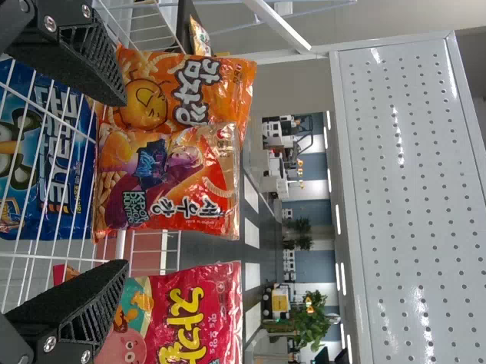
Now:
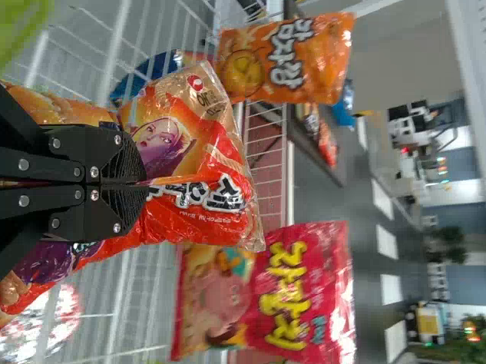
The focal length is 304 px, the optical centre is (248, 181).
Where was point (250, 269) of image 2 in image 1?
[148, 322]
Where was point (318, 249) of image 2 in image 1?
[214, 294]
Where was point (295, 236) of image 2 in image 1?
[194, 281]
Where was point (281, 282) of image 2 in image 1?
[179, 332]
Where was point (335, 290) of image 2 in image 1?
[228, 332]
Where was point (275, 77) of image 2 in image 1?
[180, 116]
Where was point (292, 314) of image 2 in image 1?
[189, 363]
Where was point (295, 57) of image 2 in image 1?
[202, 100]
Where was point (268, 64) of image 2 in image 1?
[173, 101]
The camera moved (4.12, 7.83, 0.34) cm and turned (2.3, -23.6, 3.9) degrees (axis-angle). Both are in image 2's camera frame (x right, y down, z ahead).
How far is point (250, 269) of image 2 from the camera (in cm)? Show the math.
Match in image 1: (148, 322)
Lens distortion: small
With the camera's turn undone = (148, 322) rotated by (-2.3, 23.6, -3.9) degrees = (286, 333)
Shift in y = 333 - 269 = 64 px
Pixels from centre = 333 - 181 = 152 px
Depth = (focal length * move down - pixels from centre * move ahead) / shift = (304 * 7.83 - 152 * 0.34) / 64 = (2380.32 - 51.68) / 64 = 2328.64 / 64 = 36.4 cm
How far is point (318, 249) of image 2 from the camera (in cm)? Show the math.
Match in image 1: (214, 294)
Lens distortion: small
With the camera's turn undone = (214, 294) rotated by (-2.3, 23.6, -3.9) degrees = (352, 312)
Shift in y = 312 - 249 = 63 px
Pixels from centre = 312 - 181 = 131 px
Depth = (focal length * move down - pixels from centre * move ahead) / shift = (304 * 7.83 - 131 * 0.34) / 63 = (2380.32 - 44.54) / 63 = 2335.78 / 63 = 37.1 cm
